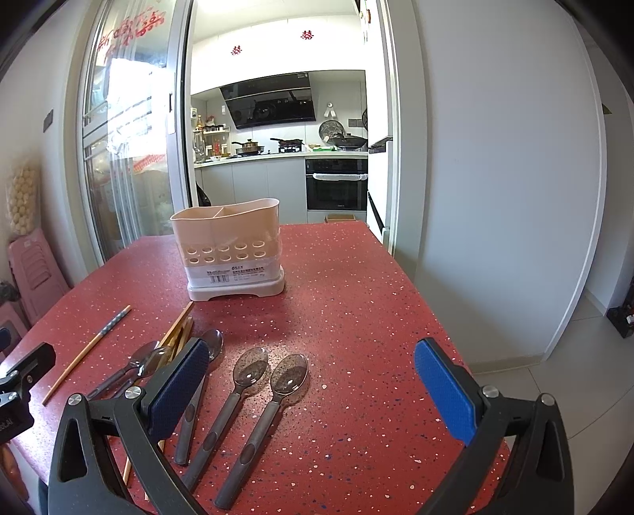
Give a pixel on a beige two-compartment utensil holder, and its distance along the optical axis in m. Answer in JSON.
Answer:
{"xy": [231, 247], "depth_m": 0.312}

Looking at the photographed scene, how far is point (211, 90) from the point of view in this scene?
181.1 centimetres

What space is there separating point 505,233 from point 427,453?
0.605m

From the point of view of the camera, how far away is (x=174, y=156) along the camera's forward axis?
0.624m

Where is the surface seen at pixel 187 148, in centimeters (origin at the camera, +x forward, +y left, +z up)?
(64.5, 40.1, 39.5)

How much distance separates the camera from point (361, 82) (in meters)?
1.875

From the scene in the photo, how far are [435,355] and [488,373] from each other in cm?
98.7

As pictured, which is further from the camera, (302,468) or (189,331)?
(189,331)

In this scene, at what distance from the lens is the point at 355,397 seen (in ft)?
0.627

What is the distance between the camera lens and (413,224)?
0.550m

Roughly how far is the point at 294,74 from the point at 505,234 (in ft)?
6.921

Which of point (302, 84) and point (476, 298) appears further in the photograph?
point (302, 84)

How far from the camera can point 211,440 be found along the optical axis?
0.148 m

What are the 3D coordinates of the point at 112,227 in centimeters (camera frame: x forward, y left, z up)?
(86.6, 95.0, 20.5)

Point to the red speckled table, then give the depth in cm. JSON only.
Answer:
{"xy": [356, 316], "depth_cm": 29.6}

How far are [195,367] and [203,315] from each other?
9.33 inches

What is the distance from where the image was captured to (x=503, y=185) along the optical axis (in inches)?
17.36

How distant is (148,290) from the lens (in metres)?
0.369

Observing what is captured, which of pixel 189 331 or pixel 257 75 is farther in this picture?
pixel 257 75
